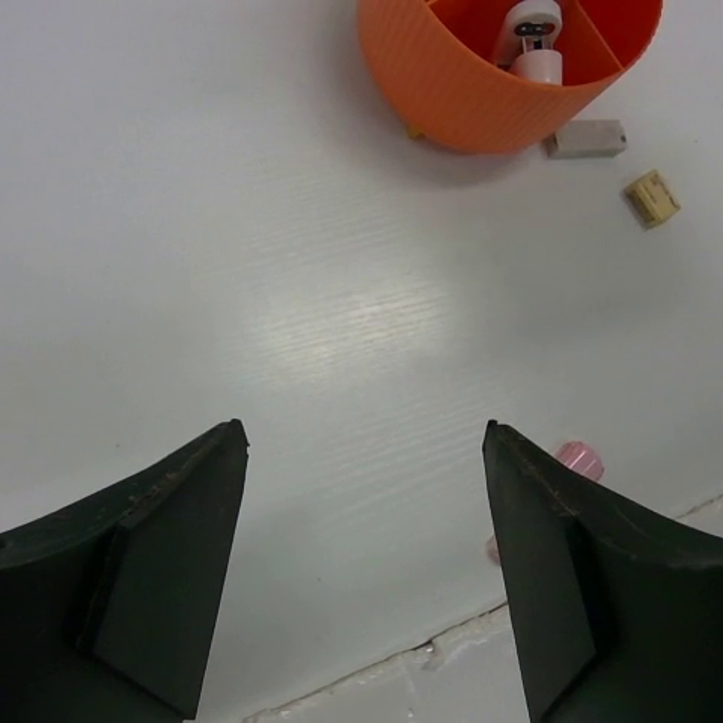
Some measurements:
If the gripper moves left in the camera's view, relative to the stubby pink-capped tube at (576, 455) is it heading toward it or away from it?
Answer: Away from it
To bring the stubby pink-capped tube at (576, 455) within the gripper's grasp, should the gripper travel toward the camera image's right side?
Answer: Yes
